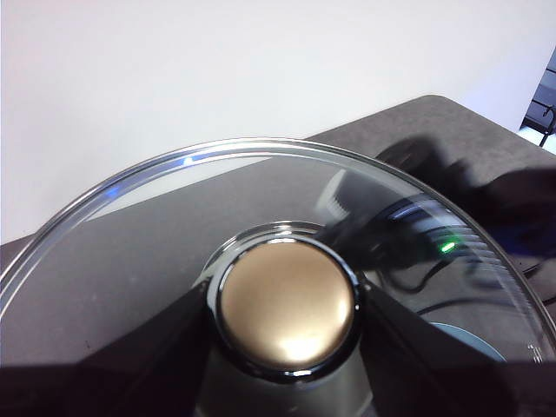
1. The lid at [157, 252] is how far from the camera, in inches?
24.0
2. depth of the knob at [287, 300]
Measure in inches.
4.0
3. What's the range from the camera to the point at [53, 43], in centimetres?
57.8
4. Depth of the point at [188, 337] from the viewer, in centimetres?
9.8
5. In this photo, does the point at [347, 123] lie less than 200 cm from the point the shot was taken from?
Yes.
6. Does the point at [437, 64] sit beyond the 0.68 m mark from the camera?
Yes.
